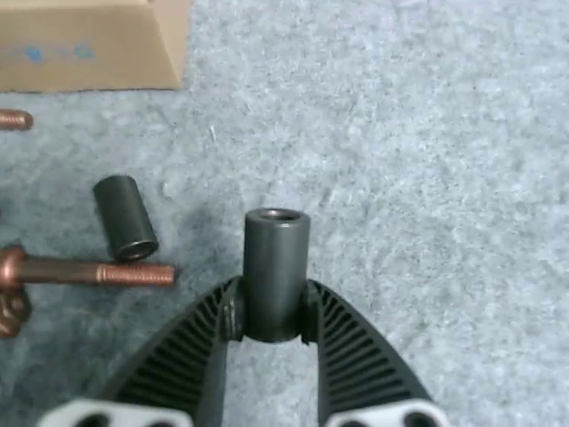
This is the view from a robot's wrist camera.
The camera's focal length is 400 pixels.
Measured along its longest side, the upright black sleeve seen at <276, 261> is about 0.040 m.
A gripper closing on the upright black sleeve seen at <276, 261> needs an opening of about 0.019 m.
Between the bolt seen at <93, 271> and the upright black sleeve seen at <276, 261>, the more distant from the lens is the bolt.
